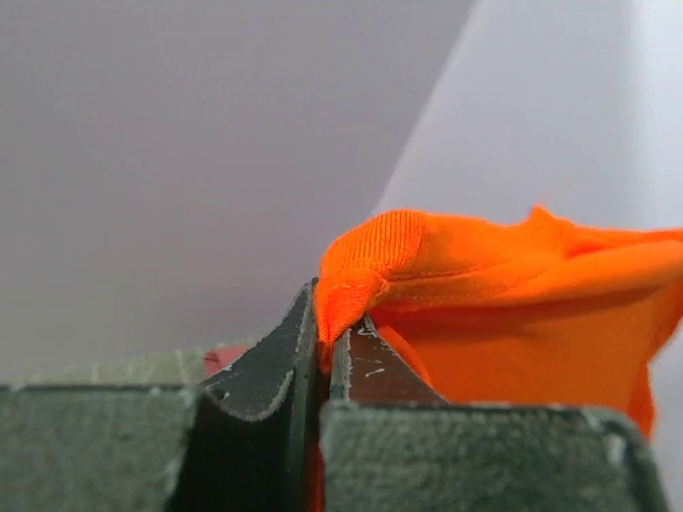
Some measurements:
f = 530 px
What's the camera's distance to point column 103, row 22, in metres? approx. 0.610 metres
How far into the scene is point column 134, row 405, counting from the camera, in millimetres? approx. 34 millimetres
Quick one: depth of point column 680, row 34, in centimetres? approx. 74.6 centimetres
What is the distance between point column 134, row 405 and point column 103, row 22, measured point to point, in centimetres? approx. 69.4 centimetres
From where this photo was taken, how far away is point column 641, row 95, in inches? approx. 30.9 inches
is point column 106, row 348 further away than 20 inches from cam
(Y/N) Y
